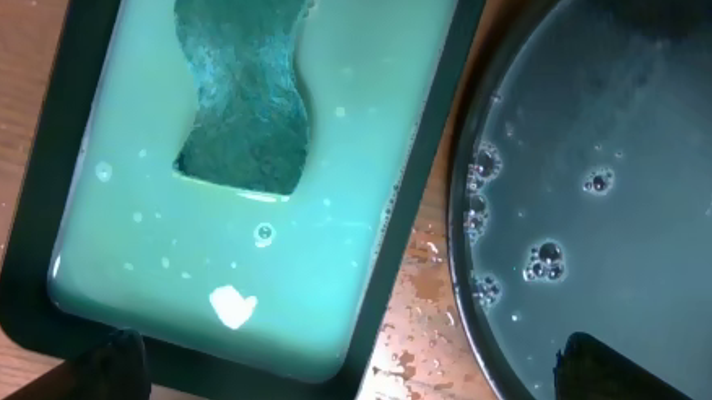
Give the along-axis distance from the fingertip plane to the green tray at 69,124.
Looks like 7.3 inches.
Where along the depth axis is the black tray at 675,124, counting from the camera?
Around 11.7 inches.
Estimate the left/right move needed to align the gripper with the sponge at 244,75.
2.1 inches left.
Relative to my fingertips, how far to the side is the green tray at 69,124?
It comes to 5.8 inches left.
How much left-right adjustment before the fingers are lined up with the black tray at 675,124?
Around 7.2 inches right.
